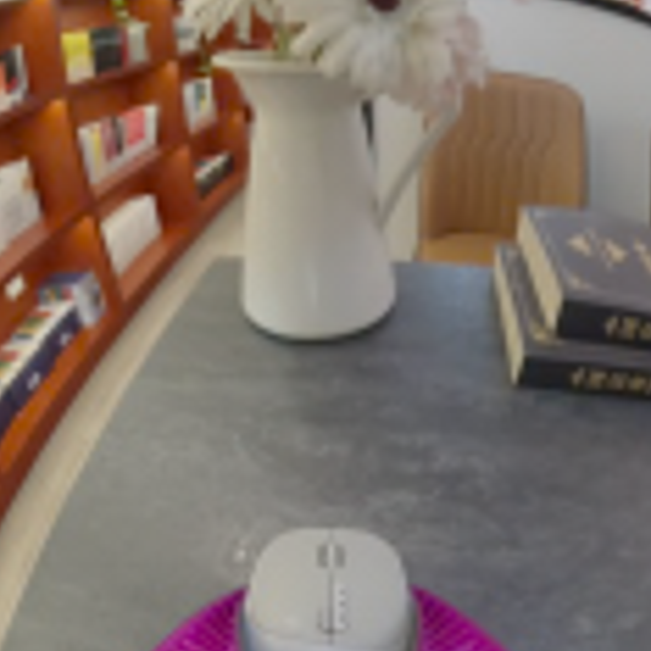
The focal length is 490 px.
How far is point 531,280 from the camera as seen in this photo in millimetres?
378

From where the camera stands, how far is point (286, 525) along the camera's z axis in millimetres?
243

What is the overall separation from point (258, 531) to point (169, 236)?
219.5 cm

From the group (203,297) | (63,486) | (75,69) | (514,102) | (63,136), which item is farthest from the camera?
(75,69)

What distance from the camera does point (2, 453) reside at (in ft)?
3.848

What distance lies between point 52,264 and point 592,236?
1824mm

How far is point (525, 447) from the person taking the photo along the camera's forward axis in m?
0.276

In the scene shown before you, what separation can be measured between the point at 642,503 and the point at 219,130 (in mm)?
3074

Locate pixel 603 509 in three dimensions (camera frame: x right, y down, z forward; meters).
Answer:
(0.163, 0.100, 0.234)

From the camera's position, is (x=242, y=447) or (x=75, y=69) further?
(x=75, y=69)

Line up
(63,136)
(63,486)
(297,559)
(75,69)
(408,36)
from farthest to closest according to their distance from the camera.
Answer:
(75,69)
(63,136)
(63,486)
(408,36)
(297,559)

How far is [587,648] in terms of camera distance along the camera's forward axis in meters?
0.169

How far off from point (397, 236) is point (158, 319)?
1002 mm

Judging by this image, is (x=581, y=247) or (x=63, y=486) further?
(x=63, y=486)

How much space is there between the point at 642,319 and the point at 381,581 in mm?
282

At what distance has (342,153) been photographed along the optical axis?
32.1 centimetres

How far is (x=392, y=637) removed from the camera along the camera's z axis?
0.102 meters

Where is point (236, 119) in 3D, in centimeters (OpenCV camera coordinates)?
(-54.2, -130.5, 282.0)

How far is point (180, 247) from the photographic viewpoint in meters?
2.253

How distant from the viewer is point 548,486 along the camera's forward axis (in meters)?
0.251

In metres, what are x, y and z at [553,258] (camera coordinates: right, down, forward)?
(0.170, -0.056, 0.337)

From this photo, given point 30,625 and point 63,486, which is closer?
point 30,625

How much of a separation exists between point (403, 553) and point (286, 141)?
0.866 feet
